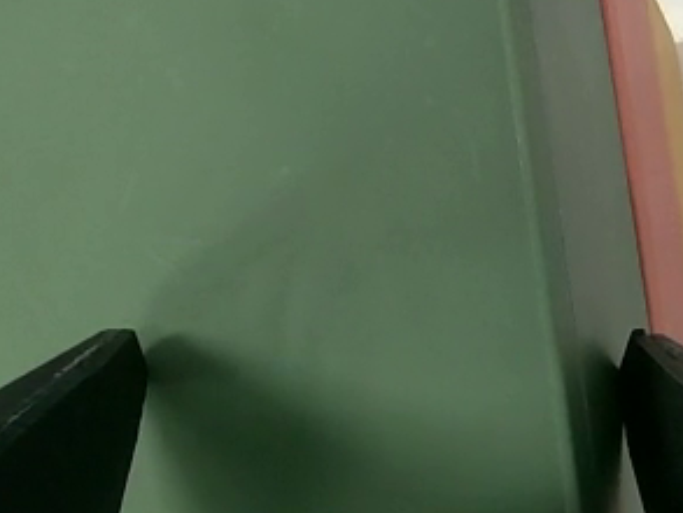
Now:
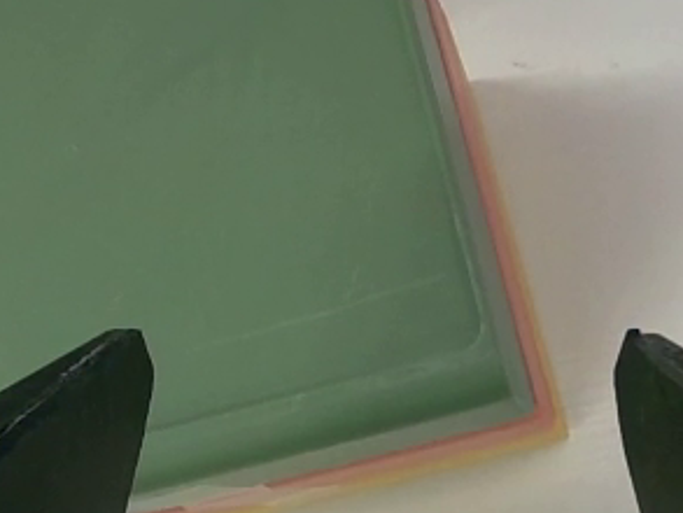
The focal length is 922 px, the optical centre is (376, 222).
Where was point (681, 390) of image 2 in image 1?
on the gripper
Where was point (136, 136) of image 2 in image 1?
out of view
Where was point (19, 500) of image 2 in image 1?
on the gripper
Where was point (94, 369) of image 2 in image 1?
on the gripper
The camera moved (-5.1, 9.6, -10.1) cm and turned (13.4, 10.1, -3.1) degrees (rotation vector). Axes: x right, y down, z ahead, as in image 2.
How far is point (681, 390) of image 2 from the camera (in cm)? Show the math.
Match in image 1: it moves with the camera, so can't triangulate
Estimated depth ≈ 11.4 cm
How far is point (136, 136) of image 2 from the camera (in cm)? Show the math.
Match in image 1: out of view, so can't triangulate
Estimated depth ≈ 24.2 cm
